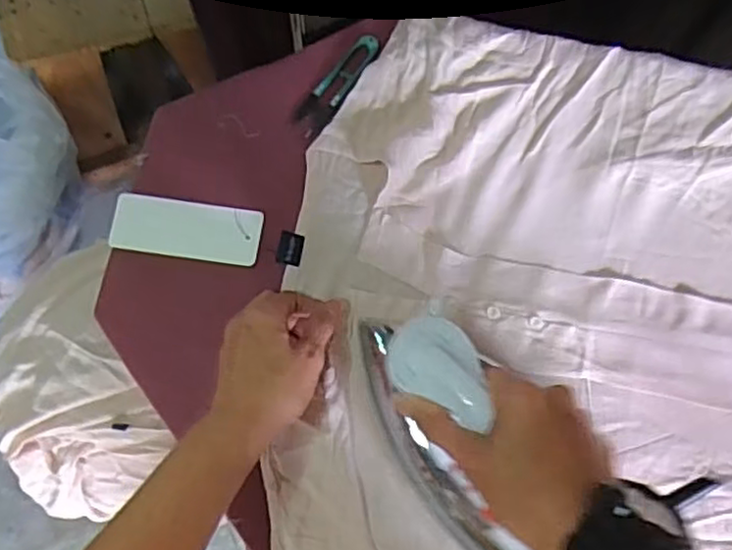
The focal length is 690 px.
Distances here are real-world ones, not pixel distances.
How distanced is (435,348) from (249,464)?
0.13 metres

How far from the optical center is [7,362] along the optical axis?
833 millimetres

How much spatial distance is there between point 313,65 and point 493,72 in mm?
151

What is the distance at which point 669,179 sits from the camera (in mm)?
554

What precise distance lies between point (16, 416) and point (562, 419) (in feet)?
2.20

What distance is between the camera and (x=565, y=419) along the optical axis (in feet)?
1.24

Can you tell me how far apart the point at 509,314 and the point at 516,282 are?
2.6cm

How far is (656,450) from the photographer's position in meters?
0.51

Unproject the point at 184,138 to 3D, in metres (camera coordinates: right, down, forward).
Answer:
(-0.152, -0.114, 0.578)

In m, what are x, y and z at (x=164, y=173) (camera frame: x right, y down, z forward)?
(-0.167, -0.084, 0.570)

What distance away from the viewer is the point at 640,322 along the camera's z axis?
1.748 feet

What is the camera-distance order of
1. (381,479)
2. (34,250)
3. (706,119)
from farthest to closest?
(34,250) → (706,119) → (381,479)

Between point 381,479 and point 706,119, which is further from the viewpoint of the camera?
point 706,119

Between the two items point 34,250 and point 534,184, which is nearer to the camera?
point 534,184

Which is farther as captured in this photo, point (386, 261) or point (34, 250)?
point (34, 250)

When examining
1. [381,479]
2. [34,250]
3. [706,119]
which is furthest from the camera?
[34,250]

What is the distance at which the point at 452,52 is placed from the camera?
0.58 m

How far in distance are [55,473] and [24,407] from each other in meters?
0.08

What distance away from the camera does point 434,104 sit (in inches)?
22.24

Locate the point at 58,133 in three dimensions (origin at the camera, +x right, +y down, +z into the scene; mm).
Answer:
(-487, -224, 1089)

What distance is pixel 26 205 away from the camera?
1084mm

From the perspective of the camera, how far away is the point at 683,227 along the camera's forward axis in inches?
21.69

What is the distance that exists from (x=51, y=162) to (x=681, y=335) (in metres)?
0.94
